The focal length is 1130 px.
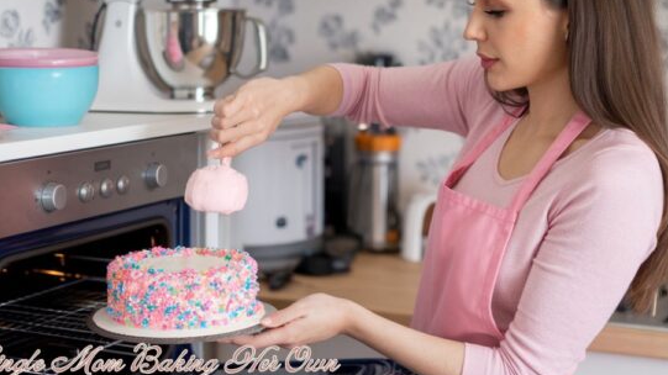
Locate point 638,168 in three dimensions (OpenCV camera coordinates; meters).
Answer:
(0.39, -0.02, 1.44)

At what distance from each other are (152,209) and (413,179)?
1.07 meters

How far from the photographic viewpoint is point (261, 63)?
86.8 inches

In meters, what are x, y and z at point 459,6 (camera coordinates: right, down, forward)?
(0.30, -0.43, 2.64)

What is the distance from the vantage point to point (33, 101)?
1645mm

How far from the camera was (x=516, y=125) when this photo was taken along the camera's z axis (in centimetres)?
167

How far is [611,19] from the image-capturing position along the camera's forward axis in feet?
4.77

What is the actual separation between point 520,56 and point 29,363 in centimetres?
77

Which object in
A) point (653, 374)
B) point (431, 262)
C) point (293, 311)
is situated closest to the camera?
point (293, 311)

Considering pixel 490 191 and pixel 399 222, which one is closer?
pixel 490 191

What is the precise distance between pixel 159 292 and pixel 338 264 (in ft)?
3.58

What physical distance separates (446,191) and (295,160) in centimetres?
87

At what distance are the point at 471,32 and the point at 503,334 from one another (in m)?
0.42

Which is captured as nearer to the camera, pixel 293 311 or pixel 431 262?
pixel 293 311

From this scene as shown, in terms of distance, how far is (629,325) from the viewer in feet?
6.74

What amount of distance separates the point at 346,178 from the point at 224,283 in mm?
1393

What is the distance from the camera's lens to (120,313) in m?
1.42

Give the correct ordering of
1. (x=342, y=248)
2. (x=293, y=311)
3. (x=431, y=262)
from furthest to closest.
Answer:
(x=342, y=248) > (x=431, y=262) > (x=293, y=311)

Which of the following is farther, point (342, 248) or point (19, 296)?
point (342, 248)

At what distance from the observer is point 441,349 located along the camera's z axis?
1477 millimetres

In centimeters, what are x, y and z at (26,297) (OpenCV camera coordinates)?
(-48, 17, 178)

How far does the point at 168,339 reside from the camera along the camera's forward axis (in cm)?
135

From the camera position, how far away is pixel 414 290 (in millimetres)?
2314
